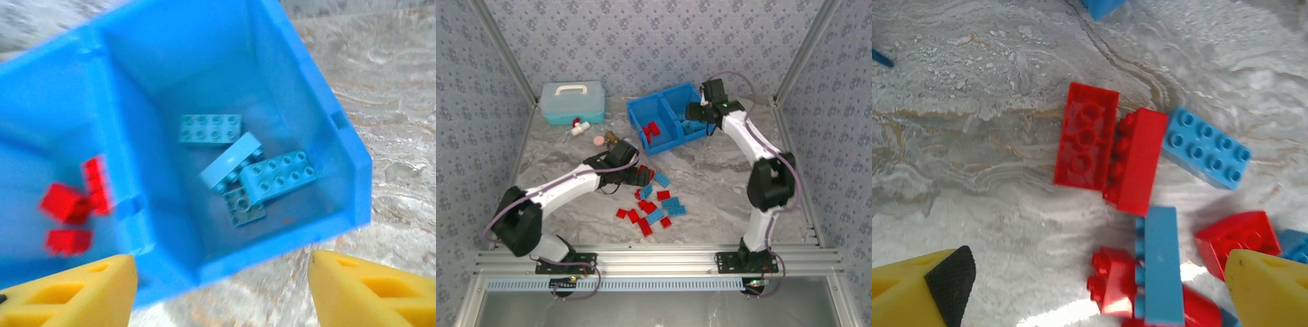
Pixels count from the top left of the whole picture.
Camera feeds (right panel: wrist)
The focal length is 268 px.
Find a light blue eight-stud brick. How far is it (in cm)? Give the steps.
Location: (1206, 148)
Opposite edges: (1190, 171), (1217, 129)
Size in the image = sqrt((1217 - 1190)**2 + (171 - 129)**2) = 50 px
True size ~ 3.4 cm
Depth = focal length * true size / size in the image = 268 * 3.4 / 50 = 18.2 cm
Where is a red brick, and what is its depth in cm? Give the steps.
Location: (1085, 135)
Opposite edges: (1078, 187), (1095, 86)
Size in the image = sqrt((1095 - 1078)**2 + (187 - 86)**2) = 102 px
True size ~ 6.3 cm
Depth = focal length * true size / size in the image = 268 * 6.3 / 102 = 16.6 cm
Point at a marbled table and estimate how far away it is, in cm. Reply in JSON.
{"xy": [974, 102], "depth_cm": 17.5}
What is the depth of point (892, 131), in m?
0.166
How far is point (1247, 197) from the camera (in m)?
0.207
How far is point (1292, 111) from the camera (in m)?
0.217
